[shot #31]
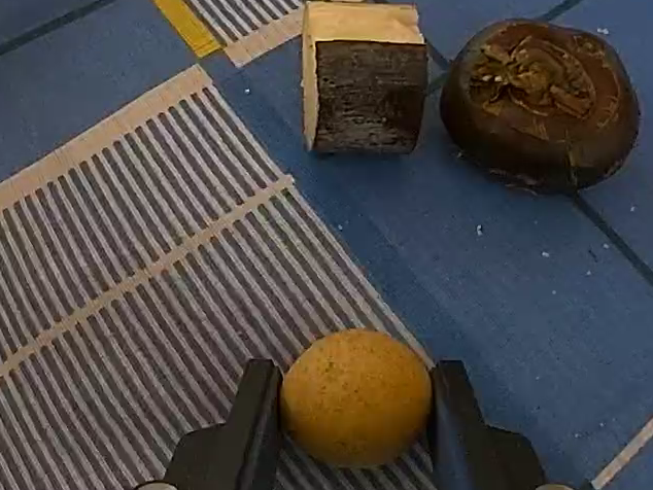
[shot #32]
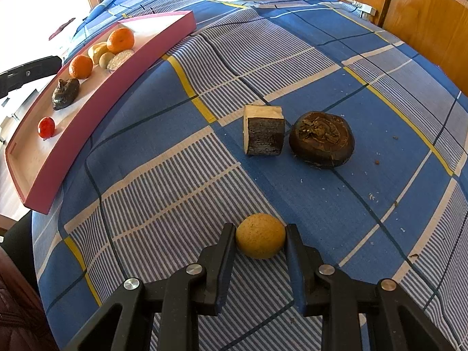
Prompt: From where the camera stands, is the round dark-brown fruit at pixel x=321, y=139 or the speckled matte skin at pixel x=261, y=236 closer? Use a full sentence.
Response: Of the round dark-brown fruit at pixel x=321, y=139 and the speckled matte skin at pixel x=261, y=236, nearest the camera position is the speckled matte skin.

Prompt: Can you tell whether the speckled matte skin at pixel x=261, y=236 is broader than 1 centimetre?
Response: yes

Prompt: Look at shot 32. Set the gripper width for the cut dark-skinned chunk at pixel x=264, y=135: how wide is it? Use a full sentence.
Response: To grasp the cut dark-skinned chunk at pixel x=264, y=135, the gripper must open about 2.5 centimetres.

